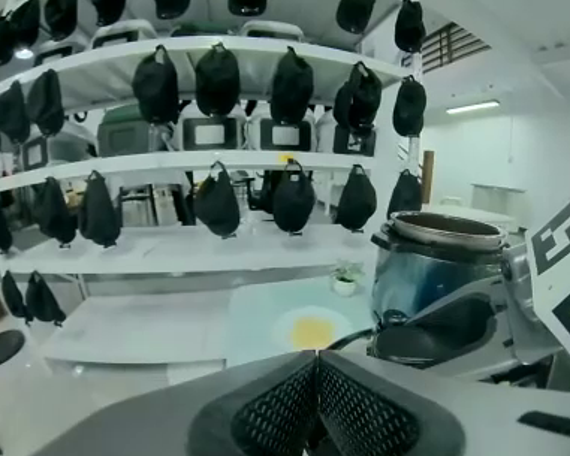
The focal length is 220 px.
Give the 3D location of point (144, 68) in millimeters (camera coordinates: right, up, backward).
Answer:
(-447, 496, -578)

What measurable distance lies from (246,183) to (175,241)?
100.4cm

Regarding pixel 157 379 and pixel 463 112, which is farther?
pixel 463 112

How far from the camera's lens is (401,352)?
0.155 metres

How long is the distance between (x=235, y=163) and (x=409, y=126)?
2.372 feet

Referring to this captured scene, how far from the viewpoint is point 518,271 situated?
0.107 meters

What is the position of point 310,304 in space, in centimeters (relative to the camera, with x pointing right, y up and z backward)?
(5.7, -17.6, -50.0)

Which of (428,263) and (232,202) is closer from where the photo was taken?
(428,263)

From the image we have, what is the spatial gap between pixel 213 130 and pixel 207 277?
1137 mm

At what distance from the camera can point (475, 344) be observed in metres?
0.111

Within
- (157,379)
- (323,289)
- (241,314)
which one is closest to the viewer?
(241,314)

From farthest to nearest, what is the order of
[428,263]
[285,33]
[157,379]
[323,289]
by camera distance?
[157,379] > [285,33] > [323,289] > [428,263]

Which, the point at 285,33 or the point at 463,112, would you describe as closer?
the point at 285,33

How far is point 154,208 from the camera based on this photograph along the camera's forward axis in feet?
9.699

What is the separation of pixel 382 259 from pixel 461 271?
0.147 meters

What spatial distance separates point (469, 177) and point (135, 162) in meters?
5.162

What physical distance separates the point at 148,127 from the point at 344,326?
998 millimetres

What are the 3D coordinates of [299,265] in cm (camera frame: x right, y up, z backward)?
(6.1, -15.8, -94.0)

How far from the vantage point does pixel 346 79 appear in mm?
936

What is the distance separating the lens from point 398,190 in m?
0.880

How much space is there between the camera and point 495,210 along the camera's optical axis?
3.011 m

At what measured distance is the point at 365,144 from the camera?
41.46 inches

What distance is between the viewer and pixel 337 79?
0.959 m
